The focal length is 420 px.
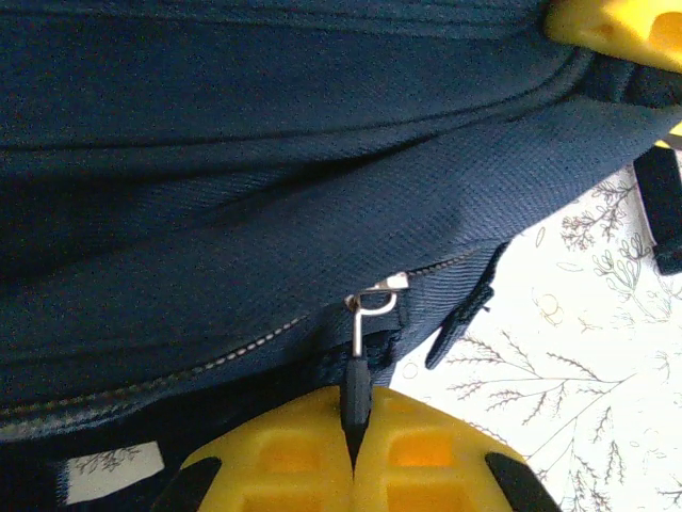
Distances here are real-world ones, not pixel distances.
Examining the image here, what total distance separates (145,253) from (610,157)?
9.2 centimetres

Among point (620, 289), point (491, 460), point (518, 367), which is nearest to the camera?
point (491, 460)

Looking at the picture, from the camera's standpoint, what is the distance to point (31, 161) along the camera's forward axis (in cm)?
6.7

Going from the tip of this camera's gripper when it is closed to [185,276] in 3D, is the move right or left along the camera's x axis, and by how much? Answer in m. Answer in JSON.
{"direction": "left", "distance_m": 0.029}

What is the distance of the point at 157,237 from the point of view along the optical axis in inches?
2.99

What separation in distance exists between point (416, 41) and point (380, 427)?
0.230ft

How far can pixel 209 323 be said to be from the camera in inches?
2.76

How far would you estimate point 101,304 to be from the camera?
70 mm

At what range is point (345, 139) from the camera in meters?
0.074

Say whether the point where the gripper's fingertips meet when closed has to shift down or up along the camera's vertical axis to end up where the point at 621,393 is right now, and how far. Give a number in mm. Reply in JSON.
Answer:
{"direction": "down", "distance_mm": 23}

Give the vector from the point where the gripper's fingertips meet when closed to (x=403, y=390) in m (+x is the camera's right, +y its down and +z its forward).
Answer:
(0.020, 0.014, 0.057)

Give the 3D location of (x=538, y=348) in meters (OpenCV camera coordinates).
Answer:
(0.079, 0.037, 0.168)

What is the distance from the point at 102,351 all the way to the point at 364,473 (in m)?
0.048

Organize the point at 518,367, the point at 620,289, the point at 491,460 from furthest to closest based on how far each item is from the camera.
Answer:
the point at 620,289
the point at 518,367
the point at 491,460

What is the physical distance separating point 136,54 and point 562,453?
0.186m

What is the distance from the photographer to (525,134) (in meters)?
0.079

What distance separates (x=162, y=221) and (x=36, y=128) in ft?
0.078

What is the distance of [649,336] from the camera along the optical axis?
18.3 cm

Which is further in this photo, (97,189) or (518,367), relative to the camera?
(518,367)

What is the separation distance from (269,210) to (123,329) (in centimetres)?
3.2

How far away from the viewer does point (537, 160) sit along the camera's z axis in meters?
0.077

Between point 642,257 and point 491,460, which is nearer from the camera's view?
point 491,460

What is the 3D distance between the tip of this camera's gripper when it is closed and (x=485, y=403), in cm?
8.5

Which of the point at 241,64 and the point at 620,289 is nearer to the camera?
the point at 241,64

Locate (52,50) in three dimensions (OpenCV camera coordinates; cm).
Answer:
(-4.7, -3.3, 6.6)

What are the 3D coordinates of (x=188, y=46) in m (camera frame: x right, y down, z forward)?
(-0.027, -0.036, 0.071)

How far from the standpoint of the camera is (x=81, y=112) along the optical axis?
0.068 m
